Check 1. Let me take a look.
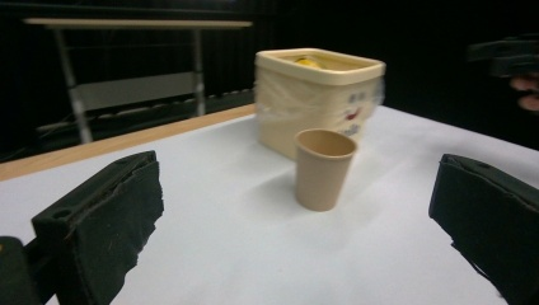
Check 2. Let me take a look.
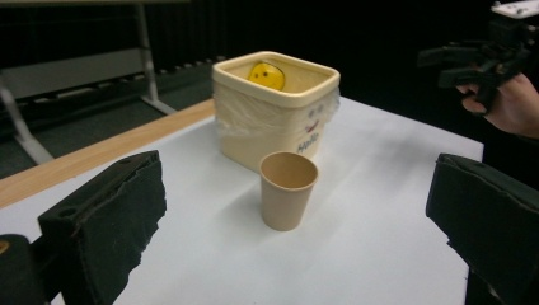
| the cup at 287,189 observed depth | 12.0 inches |
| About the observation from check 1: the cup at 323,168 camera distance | 11.8 inches |
